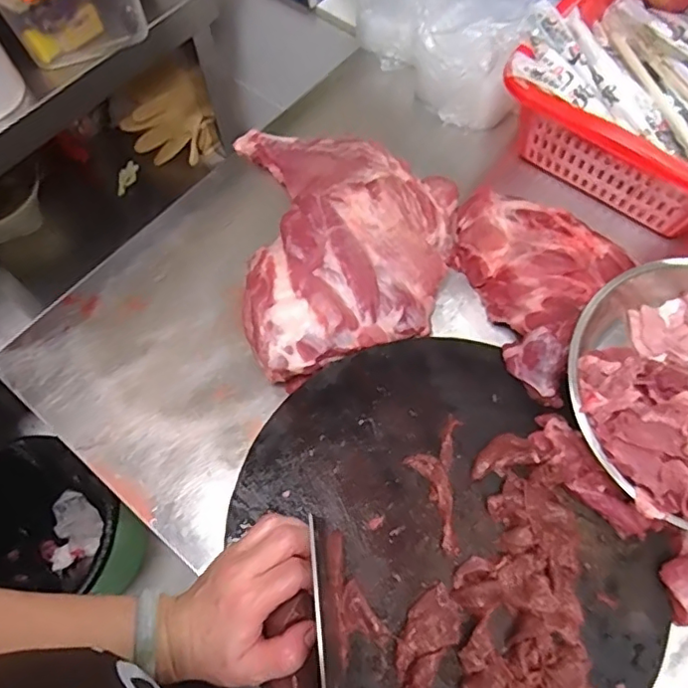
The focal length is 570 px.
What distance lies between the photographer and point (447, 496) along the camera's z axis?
1.488ft

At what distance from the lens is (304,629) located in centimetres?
37.5

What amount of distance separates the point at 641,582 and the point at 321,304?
330mm

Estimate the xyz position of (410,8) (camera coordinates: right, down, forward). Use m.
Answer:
(0.072, -0.368, 0.626)

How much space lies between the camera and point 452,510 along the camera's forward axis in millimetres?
450

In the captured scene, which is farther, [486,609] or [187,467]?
[187,467]

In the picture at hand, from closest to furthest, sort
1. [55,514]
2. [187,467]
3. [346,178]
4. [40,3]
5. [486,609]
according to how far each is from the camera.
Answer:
[486,609]
[187,467]
[346,178]
[40,3]
[55,514]

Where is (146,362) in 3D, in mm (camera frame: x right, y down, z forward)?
(-197, 18, 569)

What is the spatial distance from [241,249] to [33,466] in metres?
0.79

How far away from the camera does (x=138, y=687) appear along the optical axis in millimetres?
285

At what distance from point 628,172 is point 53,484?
115.1cm

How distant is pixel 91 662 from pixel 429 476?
0.27 meters

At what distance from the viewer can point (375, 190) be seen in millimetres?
559

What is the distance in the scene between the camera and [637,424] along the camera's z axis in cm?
40.6

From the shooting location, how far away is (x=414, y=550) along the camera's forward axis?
44.2cm

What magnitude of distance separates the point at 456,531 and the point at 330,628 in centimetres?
12.4

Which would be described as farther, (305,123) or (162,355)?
(305,123)

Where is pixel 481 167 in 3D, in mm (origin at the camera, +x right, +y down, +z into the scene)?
(173, -222, 719)

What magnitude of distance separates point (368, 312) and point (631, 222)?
0.31 m

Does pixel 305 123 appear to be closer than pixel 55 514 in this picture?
Yes

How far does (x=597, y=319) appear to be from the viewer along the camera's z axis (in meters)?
0.46

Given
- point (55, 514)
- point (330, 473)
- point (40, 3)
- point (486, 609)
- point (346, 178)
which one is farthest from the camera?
point (55, 514)

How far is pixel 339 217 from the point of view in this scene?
0.55m
